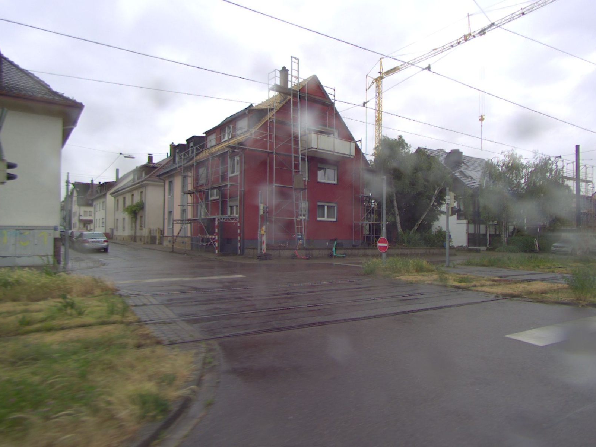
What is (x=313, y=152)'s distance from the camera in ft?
86.5

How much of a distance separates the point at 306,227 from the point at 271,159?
524cm

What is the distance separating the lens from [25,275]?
8.68 m

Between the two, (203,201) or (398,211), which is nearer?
(203,201)

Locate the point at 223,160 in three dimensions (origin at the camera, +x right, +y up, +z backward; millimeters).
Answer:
(-5179, 4216, -25409)

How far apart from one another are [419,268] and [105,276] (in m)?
11.2

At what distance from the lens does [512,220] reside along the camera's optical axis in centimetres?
4248

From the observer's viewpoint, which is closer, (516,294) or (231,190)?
(516,294)

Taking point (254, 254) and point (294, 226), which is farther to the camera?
point (294, 226)

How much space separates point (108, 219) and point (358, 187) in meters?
48.4

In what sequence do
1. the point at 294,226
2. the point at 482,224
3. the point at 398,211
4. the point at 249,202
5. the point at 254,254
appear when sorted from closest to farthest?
1. the point at 254,254
2. the point at 249,202
3. the point at 294,226
4. the point at 398,211
5. the point at 482,224

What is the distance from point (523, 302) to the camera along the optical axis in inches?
304

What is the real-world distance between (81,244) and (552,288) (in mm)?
26997

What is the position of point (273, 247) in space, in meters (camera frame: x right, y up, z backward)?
(-1.45, -1.37, -21.91)

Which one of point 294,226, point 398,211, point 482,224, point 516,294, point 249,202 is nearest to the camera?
point 516,294

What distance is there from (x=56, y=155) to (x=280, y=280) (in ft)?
40.4

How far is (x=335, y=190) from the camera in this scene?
91.6 ft

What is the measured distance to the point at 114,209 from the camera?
177ft

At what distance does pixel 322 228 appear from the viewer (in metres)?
27.0

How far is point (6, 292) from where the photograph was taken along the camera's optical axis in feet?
25.7

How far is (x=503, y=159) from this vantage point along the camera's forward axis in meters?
40.5

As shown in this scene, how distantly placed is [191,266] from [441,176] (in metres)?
22.6

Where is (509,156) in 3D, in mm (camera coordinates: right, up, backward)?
(20471, 6266, -35953)
